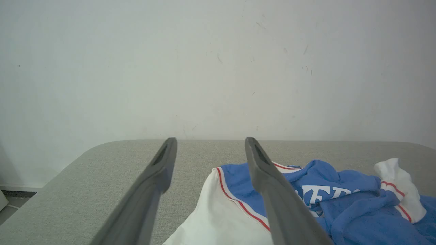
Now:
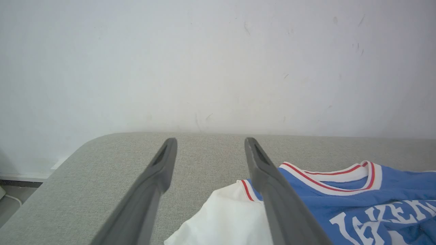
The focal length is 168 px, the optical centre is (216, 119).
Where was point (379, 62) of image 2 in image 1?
[327, 78]
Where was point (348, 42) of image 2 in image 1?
[299, 64]
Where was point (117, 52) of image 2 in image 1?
[120, 75]
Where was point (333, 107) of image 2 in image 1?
[296, 116]
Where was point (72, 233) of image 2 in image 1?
[84, 200]
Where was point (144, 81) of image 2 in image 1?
[141, 97]
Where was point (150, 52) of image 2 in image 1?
[146, 75]
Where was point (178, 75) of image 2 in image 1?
[168, 93]
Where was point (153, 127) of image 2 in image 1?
[147, 136]
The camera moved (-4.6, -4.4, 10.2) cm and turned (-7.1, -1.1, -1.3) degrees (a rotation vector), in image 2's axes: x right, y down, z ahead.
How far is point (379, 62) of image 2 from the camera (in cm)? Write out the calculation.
Same point in image 1: (327, 78)
Lens distortion: too large to triangulate
Depth by eye ≈ 41.2 cm
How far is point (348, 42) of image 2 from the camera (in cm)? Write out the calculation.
Same point in image 1: (299, 64)
Lens distortion: too large to triangulate
Depth by eye ≈ 39.2 cm
